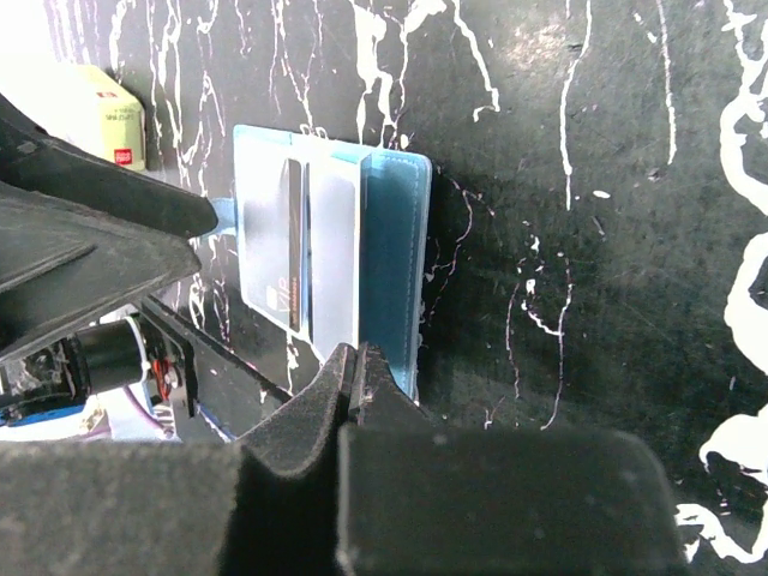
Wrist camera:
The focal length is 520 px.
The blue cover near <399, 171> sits 0.069 meters from the gripper's fingertips.
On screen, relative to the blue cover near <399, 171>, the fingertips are lower.
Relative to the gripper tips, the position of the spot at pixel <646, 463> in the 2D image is lower.
